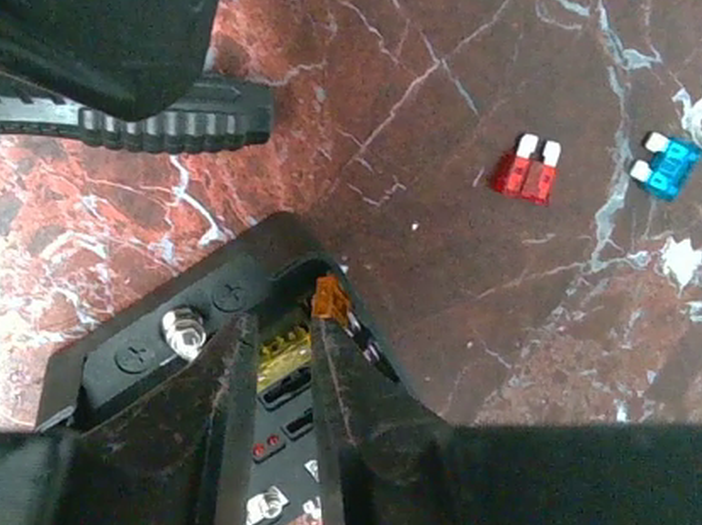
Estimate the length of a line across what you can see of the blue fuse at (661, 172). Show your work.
Real size ≈ 1.8 cm
Edge pixels: (651, 193), (678, 140)
Apparent size = √((678 − 651)² + (193 − 140)²) = 59 px
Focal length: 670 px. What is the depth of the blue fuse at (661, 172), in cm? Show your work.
Distance from the camera = focal length × real size ÷ apparent size = 670 × 1.8 ÷ 59 = 20.4 cm
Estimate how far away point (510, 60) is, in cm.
18.5
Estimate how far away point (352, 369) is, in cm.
10.7
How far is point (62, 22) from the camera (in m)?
0.07
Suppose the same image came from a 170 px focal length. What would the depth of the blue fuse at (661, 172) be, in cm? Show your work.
Distance from the camera = focal length × real size ÷ apparent size = 170 × 1.8 ÷ 59 = 5.2 cm
